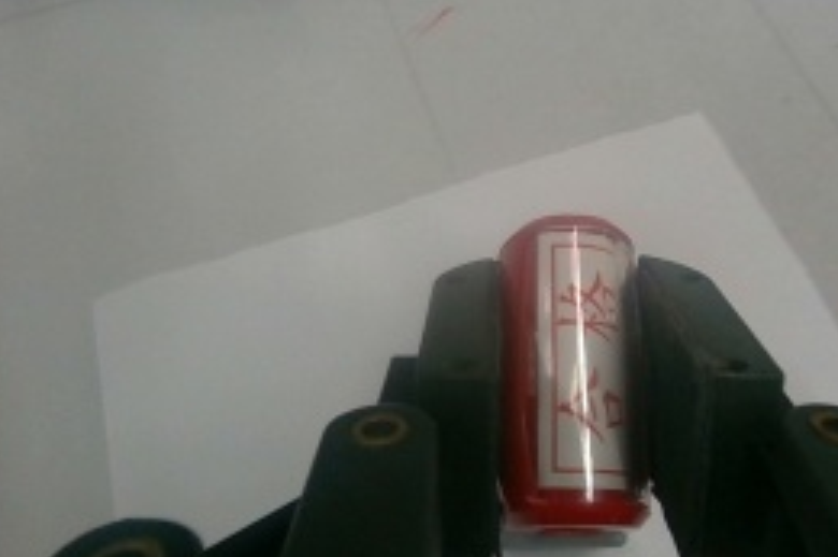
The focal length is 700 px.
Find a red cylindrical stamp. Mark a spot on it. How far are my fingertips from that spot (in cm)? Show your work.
Where the fingertips would meet: pixel (560, 320), depth ~ 11.2 cm
Red cylindrical stamp: pixel (575, 481), depth ~ 8.6 cm
Ahead = object depth - fingertip depth = 8.6 - 11.2 = -2.6 cm
Right of the fingertips ~ 0.0 cm
Down from the fingertips ~ 1.8 cm
Straight-line distance = sqrt(ahead**2 + right**2 + down**2) = sqrt((-2.6)**2 + 0.0**2 + 1.8**2) = 3.2 cm
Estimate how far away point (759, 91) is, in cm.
17.2
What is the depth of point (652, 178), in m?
0.16
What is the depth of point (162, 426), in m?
0.14
